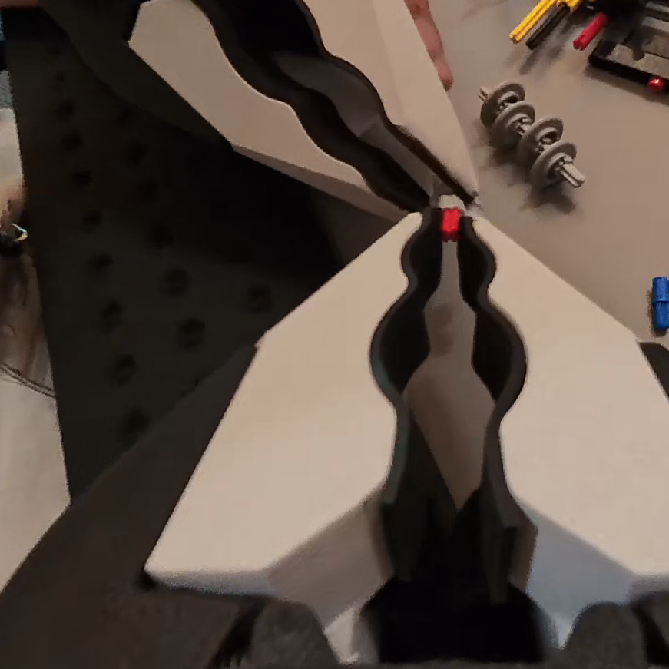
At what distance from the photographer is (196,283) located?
215mm

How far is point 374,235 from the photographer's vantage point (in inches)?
8.65

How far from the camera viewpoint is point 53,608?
70 millimetres

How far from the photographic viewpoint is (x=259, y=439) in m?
0.084

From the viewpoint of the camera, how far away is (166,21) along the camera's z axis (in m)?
0.174

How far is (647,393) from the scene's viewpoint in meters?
0.080

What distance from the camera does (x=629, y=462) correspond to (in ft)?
0.235

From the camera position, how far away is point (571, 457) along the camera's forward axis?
73mm

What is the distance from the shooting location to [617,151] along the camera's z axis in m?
0.193
